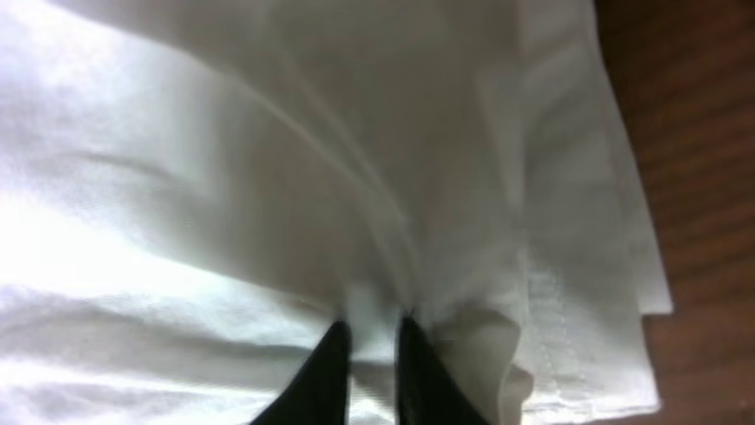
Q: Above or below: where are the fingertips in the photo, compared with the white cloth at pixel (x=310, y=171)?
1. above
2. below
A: 2
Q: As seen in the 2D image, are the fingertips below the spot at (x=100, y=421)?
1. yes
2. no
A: 2
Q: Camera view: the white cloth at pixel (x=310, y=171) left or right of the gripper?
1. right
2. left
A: 2
